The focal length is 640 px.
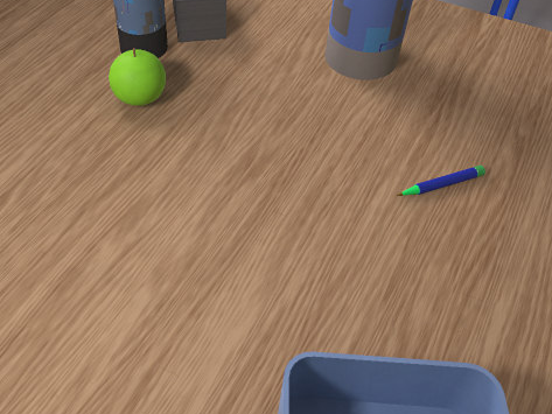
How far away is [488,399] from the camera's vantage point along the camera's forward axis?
0.461 meters

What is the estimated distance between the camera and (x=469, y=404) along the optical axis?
0.485 metres

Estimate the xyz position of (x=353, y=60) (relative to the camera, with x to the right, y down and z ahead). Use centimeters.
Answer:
(8.9, -17.2, 74.5)

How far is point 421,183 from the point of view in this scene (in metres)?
0.645

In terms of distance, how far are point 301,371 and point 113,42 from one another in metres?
0.510

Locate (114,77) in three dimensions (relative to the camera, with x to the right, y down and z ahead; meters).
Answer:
(-0.175, -0.141, 0.674)

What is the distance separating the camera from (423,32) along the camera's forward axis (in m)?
0.833

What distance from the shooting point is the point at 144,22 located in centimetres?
72.2

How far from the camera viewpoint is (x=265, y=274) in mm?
576

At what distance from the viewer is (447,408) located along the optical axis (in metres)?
0.506

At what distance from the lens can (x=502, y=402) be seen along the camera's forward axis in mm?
440

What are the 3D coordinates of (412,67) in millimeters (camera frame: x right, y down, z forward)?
(165, -171, 784)

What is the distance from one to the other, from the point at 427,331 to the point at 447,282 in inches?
2.20

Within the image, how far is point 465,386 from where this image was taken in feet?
1.558

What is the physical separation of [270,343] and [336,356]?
0.094 metres
